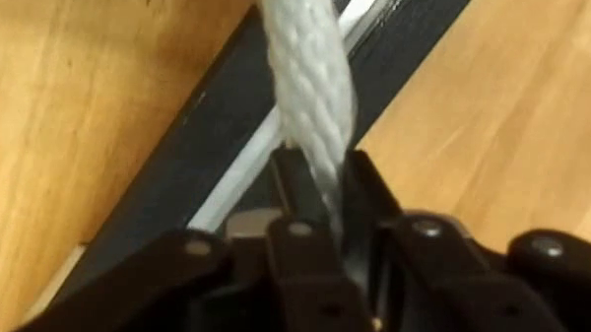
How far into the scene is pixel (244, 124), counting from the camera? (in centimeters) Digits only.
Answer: 28.5
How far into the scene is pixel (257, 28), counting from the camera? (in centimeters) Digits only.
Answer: 27.1
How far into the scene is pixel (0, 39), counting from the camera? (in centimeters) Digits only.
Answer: 29.9
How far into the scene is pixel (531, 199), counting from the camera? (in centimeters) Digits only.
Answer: 41.3
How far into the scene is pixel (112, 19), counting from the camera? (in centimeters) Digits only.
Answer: 30.8
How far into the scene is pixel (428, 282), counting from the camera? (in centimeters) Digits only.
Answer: 11.4
